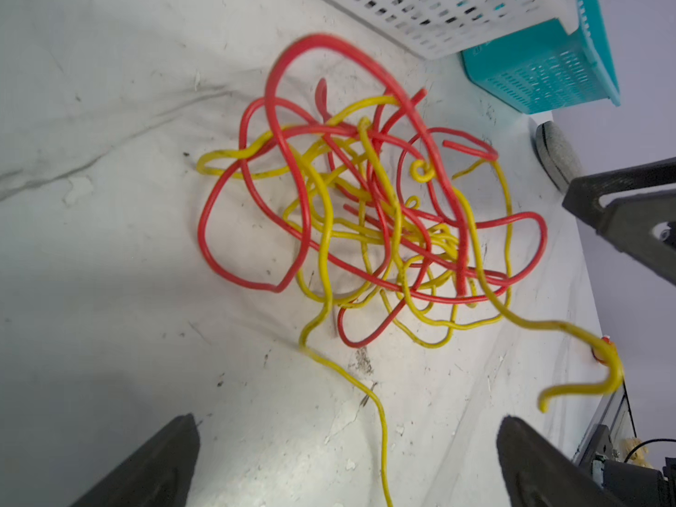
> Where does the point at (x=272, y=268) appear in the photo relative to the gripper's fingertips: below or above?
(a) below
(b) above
(b)
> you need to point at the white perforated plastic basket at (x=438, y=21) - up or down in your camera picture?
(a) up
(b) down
(a)
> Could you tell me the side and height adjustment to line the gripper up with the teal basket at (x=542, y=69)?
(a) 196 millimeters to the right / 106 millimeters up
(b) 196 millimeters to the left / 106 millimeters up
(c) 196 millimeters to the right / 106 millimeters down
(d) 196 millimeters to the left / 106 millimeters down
(a)
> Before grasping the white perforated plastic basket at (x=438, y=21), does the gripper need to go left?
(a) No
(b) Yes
(a)
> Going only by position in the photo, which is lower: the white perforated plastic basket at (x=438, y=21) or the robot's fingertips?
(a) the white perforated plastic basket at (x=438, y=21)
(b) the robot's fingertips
(b)
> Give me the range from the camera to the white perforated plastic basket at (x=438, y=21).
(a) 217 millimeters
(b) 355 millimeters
(a)
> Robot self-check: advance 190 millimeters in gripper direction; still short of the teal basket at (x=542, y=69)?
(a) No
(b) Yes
(b)
